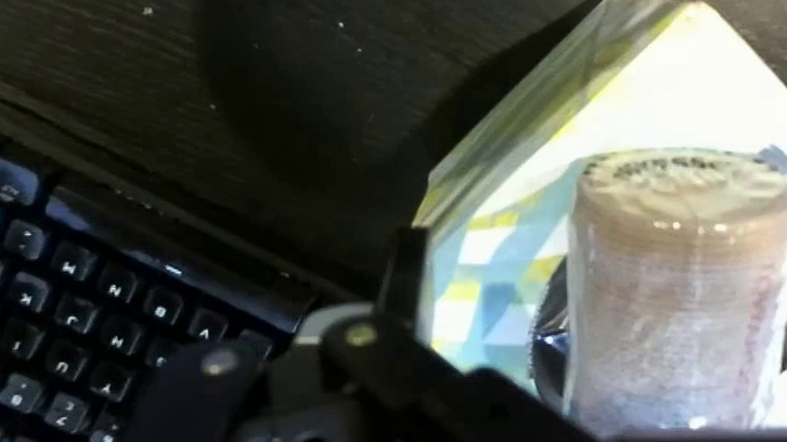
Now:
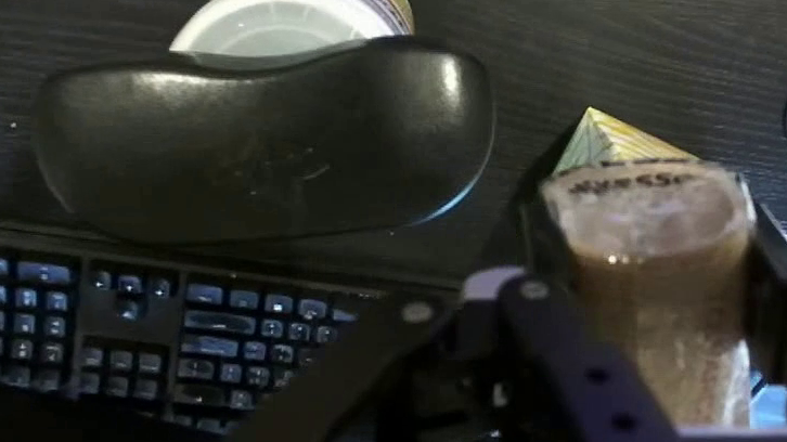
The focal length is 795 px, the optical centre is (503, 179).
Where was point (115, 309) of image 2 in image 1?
out of view
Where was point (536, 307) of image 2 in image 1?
on the gripper
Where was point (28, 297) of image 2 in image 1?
out of view
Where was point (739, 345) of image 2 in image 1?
moved
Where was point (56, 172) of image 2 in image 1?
out of view
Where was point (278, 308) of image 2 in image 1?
out of view
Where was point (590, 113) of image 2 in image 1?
out of view
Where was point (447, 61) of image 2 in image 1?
out of view
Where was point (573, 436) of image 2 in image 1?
on the gripper
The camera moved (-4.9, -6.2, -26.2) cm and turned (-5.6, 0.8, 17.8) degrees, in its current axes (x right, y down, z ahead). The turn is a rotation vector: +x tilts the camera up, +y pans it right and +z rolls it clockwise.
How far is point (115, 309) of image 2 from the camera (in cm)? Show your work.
Same point in image 1: out of view, so can't triangulate
Depth by eye ~ 54.2 cm
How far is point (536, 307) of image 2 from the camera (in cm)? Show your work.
Same point in image 1: it moves with the camera, so can't triangulate
Depth by eye ~ 12.3 cm
